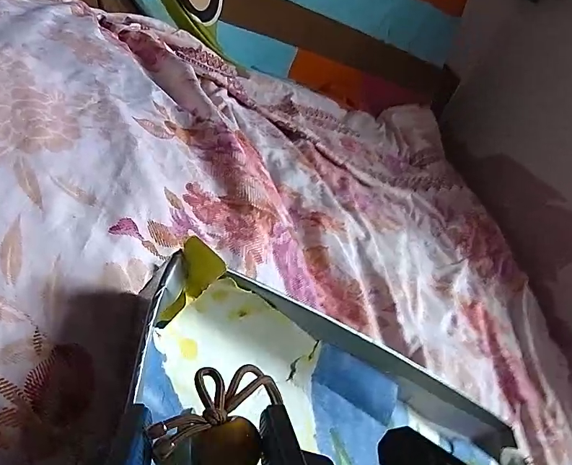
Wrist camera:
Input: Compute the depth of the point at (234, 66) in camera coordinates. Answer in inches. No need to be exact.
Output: 45
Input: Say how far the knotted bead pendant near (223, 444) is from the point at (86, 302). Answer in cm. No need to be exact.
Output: 9
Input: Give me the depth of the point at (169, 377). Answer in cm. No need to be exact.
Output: 16
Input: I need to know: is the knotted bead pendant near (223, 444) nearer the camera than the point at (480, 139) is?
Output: Yes
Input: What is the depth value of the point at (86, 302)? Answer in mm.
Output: 160
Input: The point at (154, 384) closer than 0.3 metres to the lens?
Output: Yes
